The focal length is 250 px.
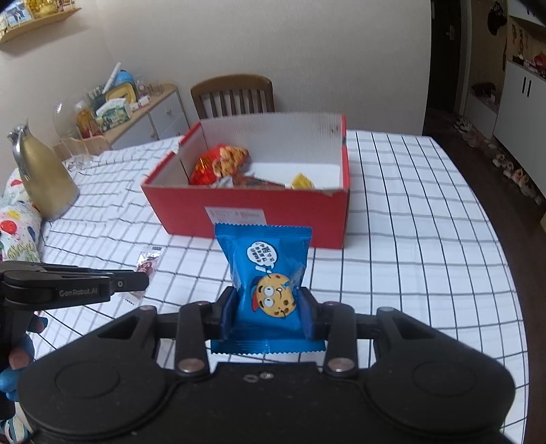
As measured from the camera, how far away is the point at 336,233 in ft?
1.032

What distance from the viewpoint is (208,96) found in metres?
1.162

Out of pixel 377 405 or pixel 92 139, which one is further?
pixel 92 139

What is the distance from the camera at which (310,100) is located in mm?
1127

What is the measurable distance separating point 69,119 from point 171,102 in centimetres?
53.9

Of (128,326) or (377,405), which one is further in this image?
(128,326)

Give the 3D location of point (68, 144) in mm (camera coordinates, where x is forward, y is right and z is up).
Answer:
(685, -740, 327)

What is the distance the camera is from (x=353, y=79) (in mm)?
1000

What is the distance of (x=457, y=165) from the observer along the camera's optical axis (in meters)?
1.604

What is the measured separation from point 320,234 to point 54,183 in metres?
0.677

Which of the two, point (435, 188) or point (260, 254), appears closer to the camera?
point (260, 254)

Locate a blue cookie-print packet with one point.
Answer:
(268, 273)

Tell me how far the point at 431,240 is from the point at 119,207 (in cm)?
59.8

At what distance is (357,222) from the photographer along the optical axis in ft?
1.210

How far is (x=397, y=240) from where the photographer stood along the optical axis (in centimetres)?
33.4

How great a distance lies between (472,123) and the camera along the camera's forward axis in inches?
74.64

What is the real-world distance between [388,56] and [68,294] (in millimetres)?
1330

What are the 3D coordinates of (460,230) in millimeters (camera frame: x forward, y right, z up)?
(324, 311, 4)
